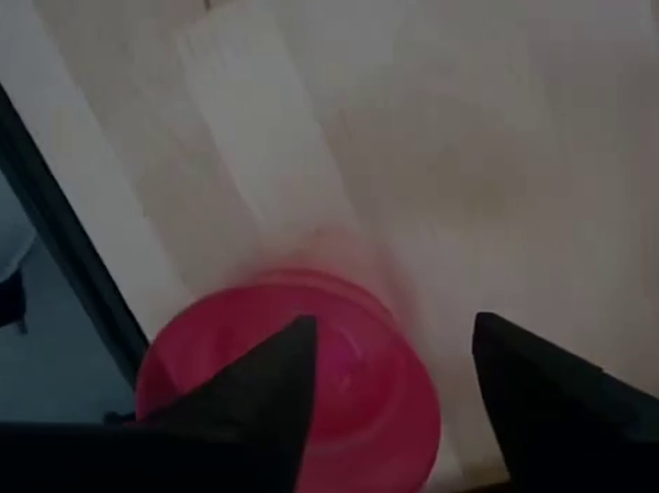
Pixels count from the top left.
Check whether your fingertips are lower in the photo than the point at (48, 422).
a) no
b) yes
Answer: a) no
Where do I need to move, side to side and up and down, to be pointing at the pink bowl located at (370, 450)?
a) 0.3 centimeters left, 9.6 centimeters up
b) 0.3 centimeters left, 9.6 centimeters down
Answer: b) 0.3 centimeters left, 9.6 centimeters down
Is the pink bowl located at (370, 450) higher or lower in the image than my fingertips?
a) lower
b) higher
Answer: a) lower
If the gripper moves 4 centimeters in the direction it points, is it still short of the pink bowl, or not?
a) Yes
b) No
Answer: a) Yes
